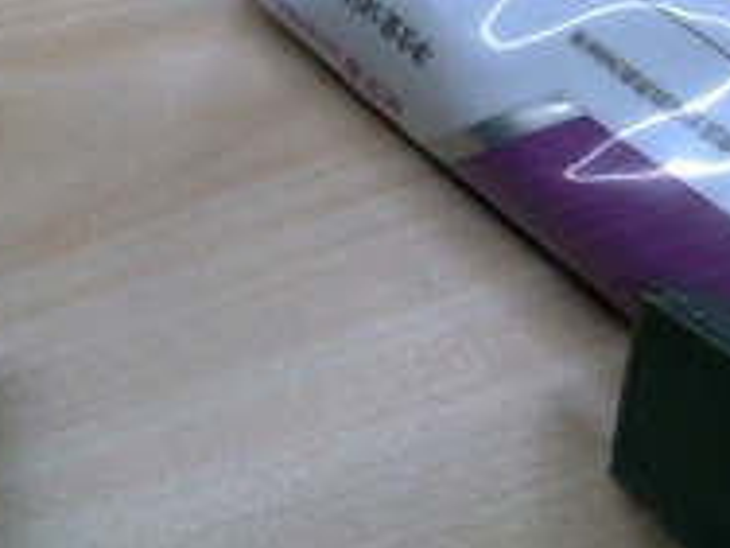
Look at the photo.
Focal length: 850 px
the depth at the tube located at [627, 102]? Answer in inches.
~4.3 inches
Where along the depth axis is point [168, 293], counting from the camera? Answer in inches.
~4.3 inches
depth from camera for point [514, 285]
Answer in inches.
~4.7 inches
Tell me if point [130, 394] is farther away than point [285, 21].
no
What depth would a depth sensor at the camera report for point [238, 192]? Answer in inches.
~4.7 inches
How far is the tube located at [627, 102] from point [285, 21]? Answer in inches.
~2.0 inches
So how far is point [168, 293] from point [130, 394]? Answer in inches.
~0.6 inches
how far apart point [514, 285] and point [161, 332]
Answer in inches.
~1.9 inches
